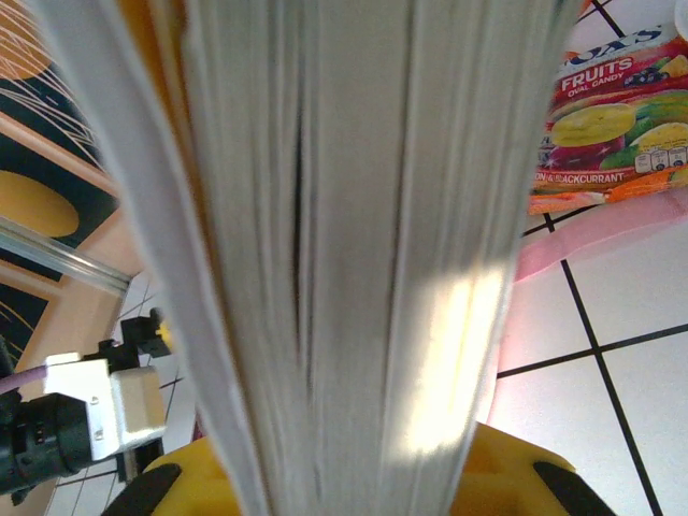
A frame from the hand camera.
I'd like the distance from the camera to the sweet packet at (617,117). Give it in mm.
274

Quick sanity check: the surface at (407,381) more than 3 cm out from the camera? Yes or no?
Yes

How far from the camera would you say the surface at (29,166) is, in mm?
713

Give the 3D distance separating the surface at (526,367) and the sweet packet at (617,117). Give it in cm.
17.3

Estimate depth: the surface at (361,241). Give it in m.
0.056

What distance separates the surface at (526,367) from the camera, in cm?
27.3

